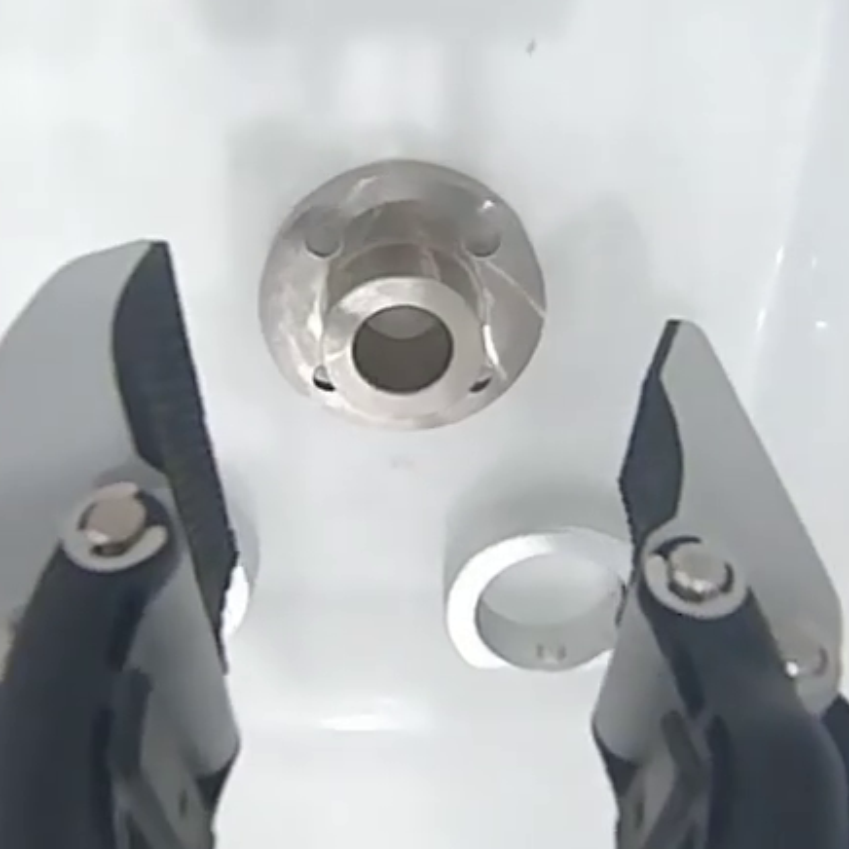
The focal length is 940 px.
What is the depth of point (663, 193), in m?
0.18
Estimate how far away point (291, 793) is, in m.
0.27
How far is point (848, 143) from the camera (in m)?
0.18
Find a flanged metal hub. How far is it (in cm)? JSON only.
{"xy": [324, 261], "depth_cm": 17.6}
